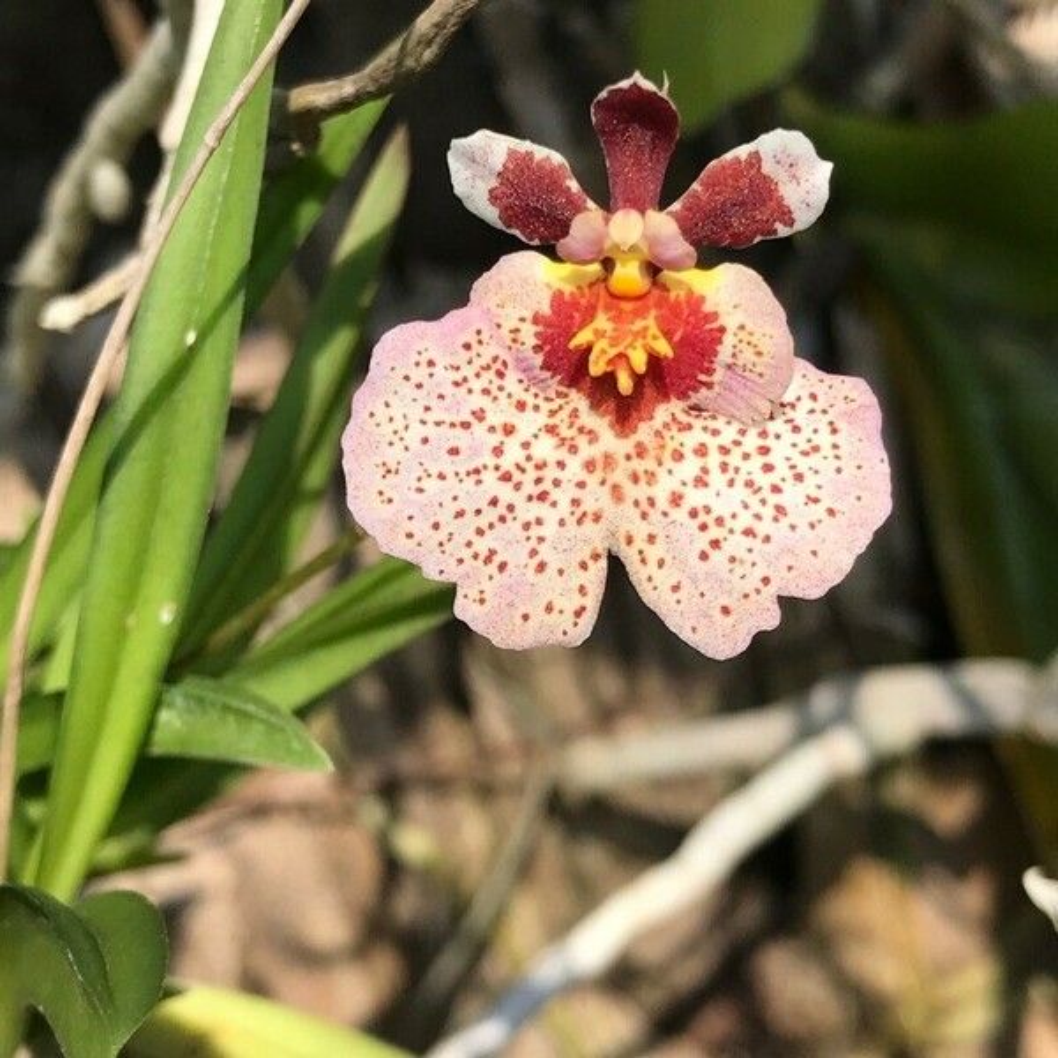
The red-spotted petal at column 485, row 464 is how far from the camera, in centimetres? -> Approximately 9.9 cm.
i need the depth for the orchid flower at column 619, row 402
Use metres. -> Roughly 0.101 m.
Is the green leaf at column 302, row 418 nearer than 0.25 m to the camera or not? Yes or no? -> yes
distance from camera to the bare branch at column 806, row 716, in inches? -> Approximately 6.5 in.
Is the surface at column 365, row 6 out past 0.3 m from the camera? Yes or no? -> no
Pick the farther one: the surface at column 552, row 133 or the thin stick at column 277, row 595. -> The surface at column 552, row 133 is deeper.
